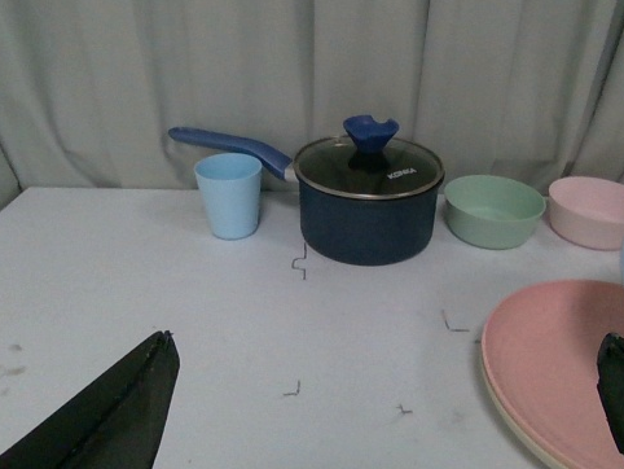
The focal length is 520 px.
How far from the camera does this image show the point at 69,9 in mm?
572

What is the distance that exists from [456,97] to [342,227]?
0.220 meters

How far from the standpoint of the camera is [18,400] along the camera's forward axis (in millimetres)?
419

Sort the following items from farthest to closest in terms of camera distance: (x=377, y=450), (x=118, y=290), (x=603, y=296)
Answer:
1. (x=118, y=290)
2. (x=603, y=296)
3. (x=377, y=450)

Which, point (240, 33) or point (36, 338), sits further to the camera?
point (240, 33)

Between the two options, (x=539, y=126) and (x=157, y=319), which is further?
(x=539, y=126)

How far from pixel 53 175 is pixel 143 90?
203 millimetres

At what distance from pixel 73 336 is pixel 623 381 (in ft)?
1.588

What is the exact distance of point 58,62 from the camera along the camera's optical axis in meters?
0.612

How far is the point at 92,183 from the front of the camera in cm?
72.1

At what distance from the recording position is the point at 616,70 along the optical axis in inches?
23.18

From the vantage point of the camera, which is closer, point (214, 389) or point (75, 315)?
point (214, 389)

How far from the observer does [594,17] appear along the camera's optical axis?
547mm

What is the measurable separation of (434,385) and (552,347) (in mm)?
111

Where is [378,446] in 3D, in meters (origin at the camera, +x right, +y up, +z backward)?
(0.049, -0.154, -0.377)

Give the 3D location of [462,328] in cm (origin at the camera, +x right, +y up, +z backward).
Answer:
(14.2, -8.8, -48.2)

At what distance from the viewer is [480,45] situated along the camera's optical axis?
0.570 metres

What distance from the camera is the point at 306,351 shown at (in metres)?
0.459

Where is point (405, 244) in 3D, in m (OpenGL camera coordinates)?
(0.103, -0.011, -0.563)

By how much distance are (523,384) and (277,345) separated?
0.687 ft

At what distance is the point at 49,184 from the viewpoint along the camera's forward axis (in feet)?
2.377

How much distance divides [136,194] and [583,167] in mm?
599

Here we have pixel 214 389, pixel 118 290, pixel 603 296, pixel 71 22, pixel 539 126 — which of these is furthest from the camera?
pixel 539 126
